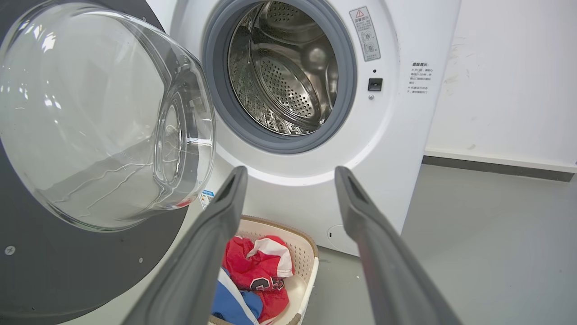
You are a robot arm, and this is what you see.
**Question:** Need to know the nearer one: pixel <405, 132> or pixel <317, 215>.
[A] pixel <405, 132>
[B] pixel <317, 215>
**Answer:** [A]

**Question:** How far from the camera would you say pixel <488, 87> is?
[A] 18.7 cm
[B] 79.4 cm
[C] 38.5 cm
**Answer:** [B]

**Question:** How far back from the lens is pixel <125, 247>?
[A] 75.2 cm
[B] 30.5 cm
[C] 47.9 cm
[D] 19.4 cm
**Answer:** [B]

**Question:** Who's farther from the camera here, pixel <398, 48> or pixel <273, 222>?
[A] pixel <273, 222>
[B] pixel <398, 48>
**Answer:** [A]

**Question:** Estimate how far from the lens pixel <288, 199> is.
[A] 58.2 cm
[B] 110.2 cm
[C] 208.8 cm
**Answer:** [A]

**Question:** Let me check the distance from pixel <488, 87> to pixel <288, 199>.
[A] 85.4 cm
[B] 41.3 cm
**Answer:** [A]

